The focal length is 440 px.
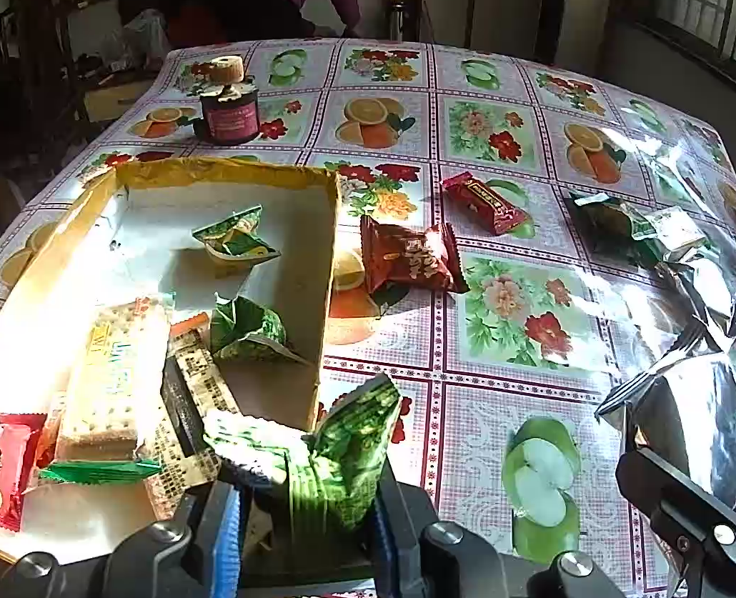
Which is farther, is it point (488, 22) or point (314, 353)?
point (488, 22)

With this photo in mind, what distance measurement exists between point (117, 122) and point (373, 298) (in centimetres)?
42.0

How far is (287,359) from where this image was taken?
22.5 cm

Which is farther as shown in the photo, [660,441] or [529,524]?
[529,524]

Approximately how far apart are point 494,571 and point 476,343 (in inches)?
7.84

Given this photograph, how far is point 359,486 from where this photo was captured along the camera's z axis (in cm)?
8.8

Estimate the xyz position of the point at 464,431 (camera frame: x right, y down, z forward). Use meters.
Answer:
(0.051, 0.066, 0.216)

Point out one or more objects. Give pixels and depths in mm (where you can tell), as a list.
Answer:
- cracker pack (118, 381): 173 mm
- green snack packet (343, 456): 95 mm
- yellow-rimmed box (322, 270)
- red packet (7, 470): 152 mm

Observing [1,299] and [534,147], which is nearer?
[1,299]

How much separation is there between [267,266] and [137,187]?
134mm

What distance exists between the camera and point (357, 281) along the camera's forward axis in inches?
11.27

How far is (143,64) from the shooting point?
183.8cm

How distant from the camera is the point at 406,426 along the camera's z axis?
21.6 cm

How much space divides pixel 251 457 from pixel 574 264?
0.978 ft

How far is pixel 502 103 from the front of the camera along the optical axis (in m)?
0.447

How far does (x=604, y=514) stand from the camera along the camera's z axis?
18.6 centimetres

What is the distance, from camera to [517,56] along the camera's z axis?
1883 mm

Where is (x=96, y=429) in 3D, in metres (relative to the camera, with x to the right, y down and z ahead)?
(-0.115, 0.055, 0.157)
